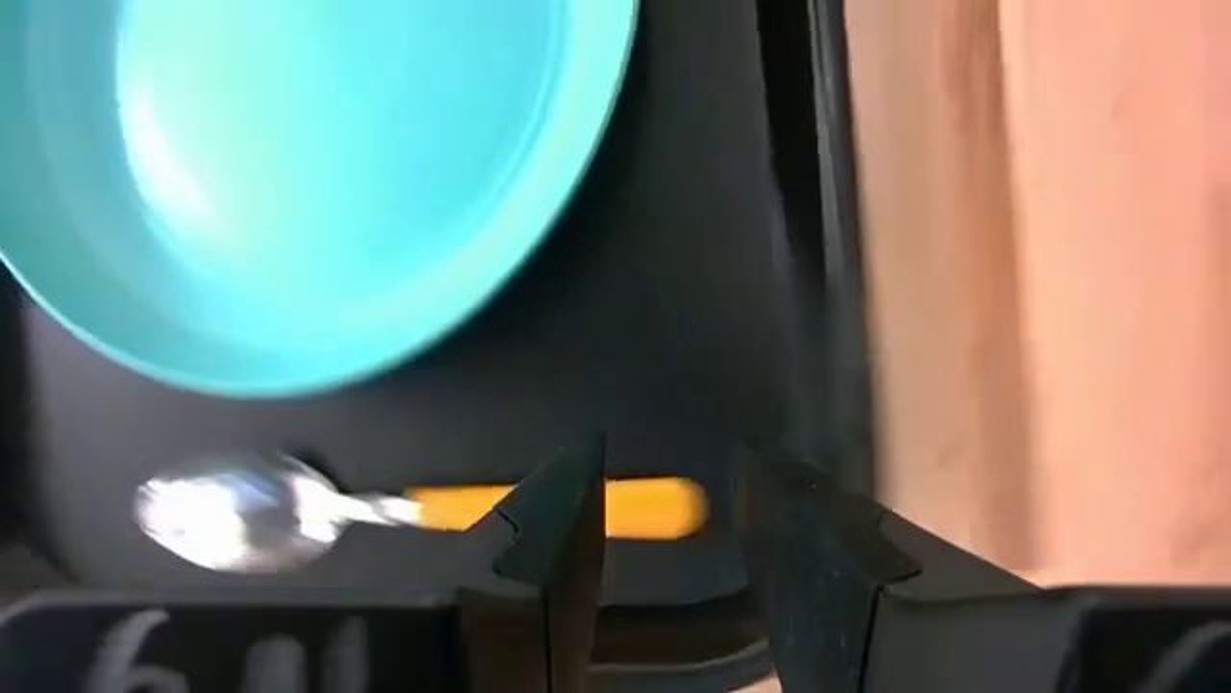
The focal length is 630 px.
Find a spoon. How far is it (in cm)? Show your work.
Position in the image: (241, 511)
Endpoints: (277, 455), (277, 570)
Size in the image = 570 − 455 = 115 px
True size ≈ 4.5 cm
Distance from the camera = focal length × true size ÷ size in the image = 630 × 4.5 ÷ 115 = 24.7 cm
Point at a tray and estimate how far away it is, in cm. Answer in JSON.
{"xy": [668, 335], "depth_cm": 20.8}
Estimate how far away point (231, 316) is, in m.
0.22
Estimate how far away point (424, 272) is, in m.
0.21
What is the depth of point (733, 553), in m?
0.20
